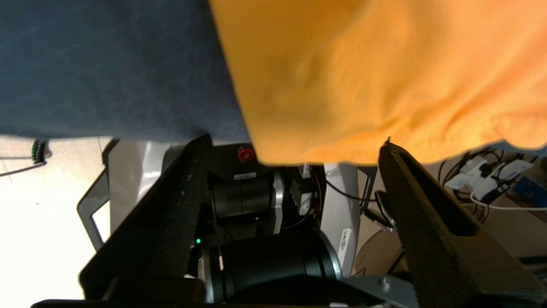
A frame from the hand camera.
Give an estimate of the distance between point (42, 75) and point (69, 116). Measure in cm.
About 1.9 centimetres
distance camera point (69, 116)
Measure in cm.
About 10.2 centimetres
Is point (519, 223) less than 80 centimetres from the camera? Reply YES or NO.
NO
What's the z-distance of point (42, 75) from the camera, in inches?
About 3.4 inches
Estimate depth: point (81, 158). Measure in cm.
About 64.1 centimetres
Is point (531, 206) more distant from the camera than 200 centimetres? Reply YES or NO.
NO
